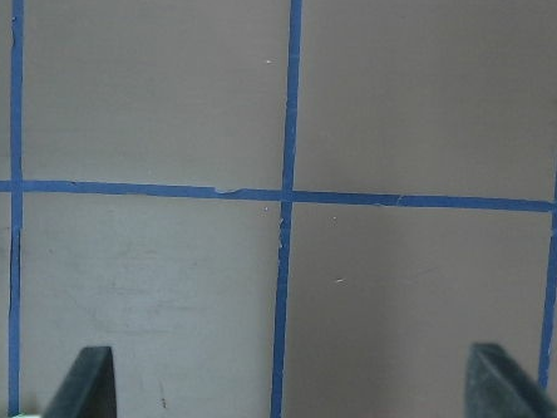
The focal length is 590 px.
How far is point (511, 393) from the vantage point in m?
0.12

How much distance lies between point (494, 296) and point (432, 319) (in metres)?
0.06

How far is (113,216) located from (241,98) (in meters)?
0.15

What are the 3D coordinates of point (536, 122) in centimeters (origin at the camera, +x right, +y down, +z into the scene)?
(22.3, -7.5, 52.1)

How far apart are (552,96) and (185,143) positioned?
1.051 ft

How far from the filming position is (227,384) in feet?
1.72

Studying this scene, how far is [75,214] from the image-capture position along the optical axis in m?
0.51

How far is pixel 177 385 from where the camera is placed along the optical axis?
1.716 feet

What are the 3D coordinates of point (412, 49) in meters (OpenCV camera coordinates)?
(0.114, -0.137, 0.511)

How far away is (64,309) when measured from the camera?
1.684 ft

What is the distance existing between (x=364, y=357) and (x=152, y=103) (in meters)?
0.29

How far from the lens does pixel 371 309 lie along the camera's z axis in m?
0.53

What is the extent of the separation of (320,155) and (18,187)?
26.6cm

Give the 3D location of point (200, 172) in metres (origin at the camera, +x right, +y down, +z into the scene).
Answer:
(-0.069, -0.032, 0.510)

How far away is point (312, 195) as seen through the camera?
1.694 ft

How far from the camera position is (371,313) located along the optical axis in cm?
52.6

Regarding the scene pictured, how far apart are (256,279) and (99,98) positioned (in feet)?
0.69

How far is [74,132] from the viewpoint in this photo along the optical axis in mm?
503
